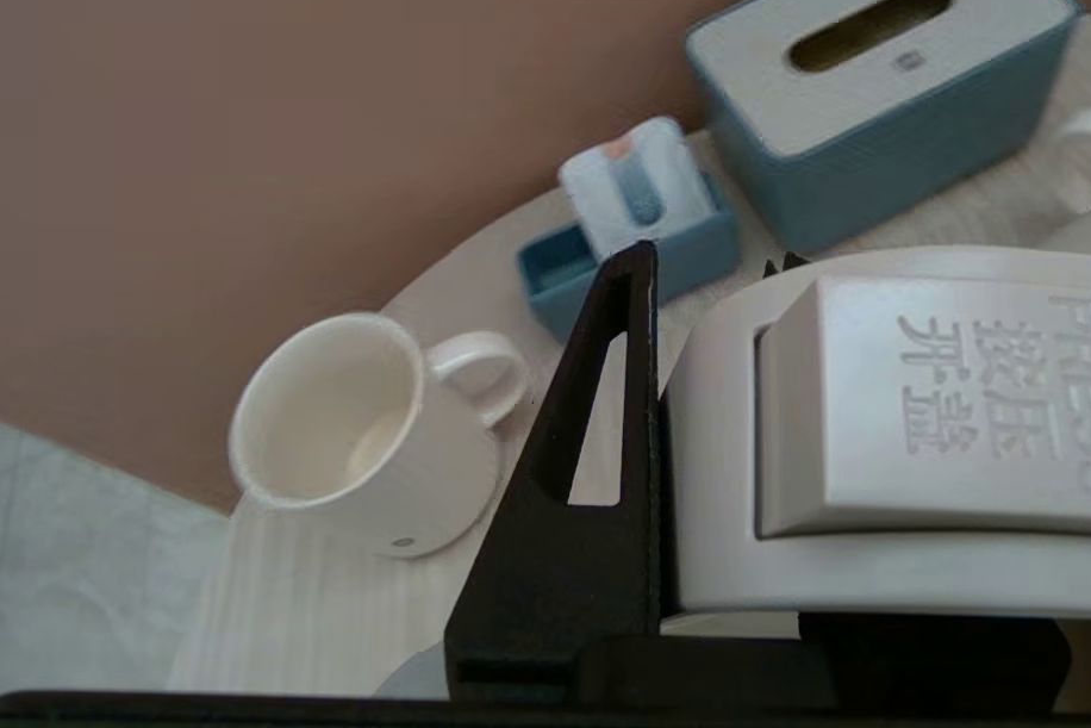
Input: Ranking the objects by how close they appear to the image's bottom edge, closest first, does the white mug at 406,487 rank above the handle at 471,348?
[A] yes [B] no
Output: A
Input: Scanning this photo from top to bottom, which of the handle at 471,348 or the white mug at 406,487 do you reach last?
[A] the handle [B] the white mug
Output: B
